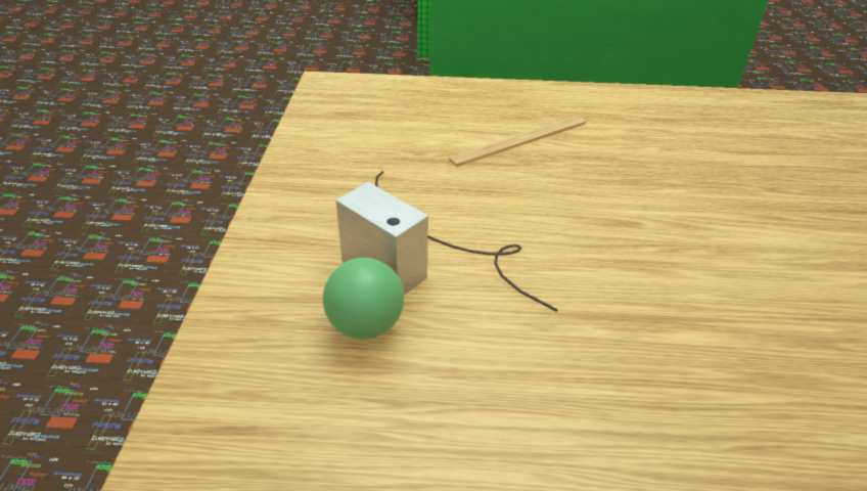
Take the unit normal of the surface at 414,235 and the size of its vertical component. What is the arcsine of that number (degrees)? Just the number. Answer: 0
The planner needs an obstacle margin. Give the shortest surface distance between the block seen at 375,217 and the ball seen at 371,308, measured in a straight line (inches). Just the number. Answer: 0.4
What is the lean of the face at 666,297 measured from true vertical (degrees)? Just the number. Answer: 90
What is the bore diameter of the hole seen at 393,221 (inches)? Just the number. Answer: 0.5
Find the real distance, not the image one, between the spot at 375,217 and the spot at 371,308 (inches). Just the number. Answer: 3.8
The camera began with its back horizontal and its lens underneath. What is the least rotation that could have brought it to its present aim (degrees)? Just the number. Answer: 50
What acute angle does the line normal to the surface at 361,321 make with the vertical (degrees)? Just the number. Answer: 79
